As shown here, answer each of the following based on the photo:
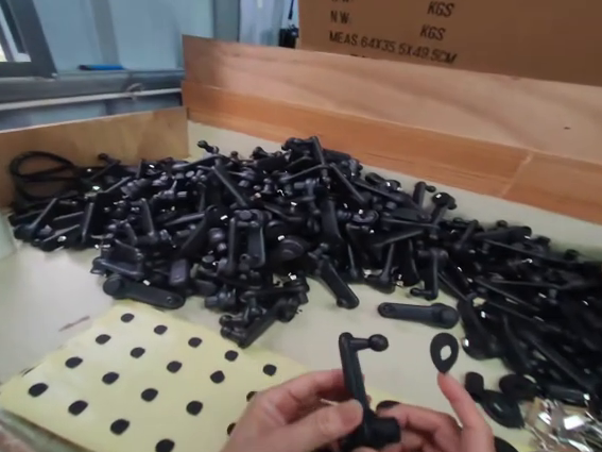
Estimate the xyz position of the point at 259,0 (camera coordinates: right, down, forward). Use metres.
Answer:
(-0.111, -0.804, 0.800)

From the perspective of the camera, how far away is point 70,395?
0.319 metres

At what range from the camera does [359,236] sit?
0.475 metres

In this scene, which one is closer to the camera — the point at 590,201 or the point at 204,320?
the point at 204,320

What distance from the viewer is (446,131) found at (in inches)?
20.00

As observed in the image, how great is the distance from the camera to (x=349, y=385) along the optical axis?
267 mm

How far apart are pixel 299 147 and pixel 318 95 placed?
171 mm

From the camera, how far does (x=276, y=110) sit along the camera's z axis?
63.3 cm

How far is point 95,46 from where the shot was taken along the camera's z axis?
24.63 inches

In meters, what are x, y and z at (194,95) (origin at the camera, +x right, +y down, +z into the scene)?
(-0.239, -0.393, 0.711)

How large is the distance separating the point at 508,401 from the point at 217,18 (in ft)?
3.726

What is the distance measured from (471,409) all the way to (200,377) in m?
0.234

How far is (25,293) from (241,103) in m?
0.546

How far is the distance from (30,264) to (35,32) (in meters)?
0.489

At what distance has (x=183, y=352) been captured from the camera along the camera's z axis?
0.362 m

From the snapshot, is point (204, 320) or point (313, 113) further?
point (313, 113)

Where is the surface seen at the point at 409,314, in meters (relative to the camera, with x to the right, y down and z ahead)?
(0.134, 0.138, 0.421)

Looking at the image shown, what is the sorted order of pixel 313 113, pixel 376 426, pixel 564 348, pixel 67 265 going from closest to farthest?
pixel 376 426, pixel 564 348, pixel 67 265, pixel 313 113

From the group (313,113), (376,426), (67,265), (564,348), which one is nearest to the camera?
(376,426)

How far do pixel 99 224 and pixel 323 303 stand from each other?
0.372 m

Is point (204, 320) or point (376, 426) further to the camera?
point (204, 320)

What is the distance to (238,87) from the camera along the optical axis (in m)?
0.646

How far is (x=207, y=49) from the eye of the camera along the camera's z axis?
0.634 m
